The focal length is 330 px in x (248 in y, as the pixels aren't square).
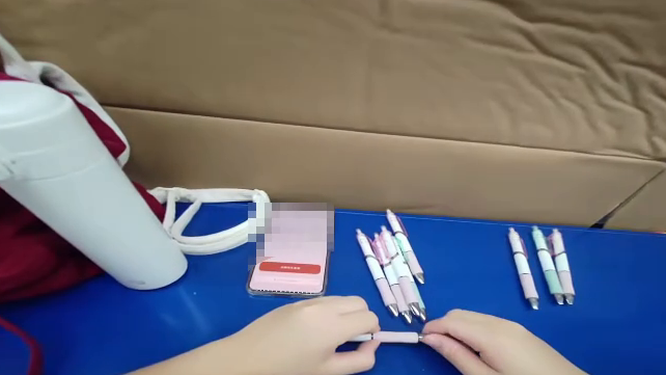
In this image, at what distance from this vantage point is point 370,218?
1.349 ft

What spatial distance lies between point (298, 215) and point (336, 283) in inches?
5.63

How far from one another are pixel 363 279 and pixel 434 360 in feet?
0.403

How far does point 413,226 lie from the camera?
404mm

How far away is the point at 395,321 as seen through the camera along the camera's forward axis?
0.894 ft

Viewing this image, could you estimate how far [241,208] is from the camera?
434 mm

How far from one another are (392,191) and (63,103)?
320 millimetres

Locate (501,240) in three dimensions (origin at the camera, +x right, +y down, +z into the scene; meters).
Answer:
(0.209, 0.084, 0.392)

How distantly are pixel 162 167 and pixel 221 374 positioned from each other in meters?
0.322

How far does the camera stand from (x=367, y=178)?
42.2 centimetres

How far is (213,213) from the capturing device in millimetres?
424

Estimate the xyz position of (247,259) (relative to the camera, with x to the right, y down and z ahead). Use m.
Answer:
(-0.096, 0.105, 0.356)

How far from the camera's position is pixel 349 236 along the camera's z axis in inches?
14.93

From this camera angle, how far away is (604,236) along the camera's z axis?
0.421 meters

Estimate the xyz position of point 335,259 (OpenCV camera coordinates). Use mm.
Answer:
(2, 103, 349)

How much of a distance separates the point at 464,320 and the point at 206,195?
0.351 m

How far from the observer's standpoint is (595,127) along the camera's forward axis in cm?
35.2
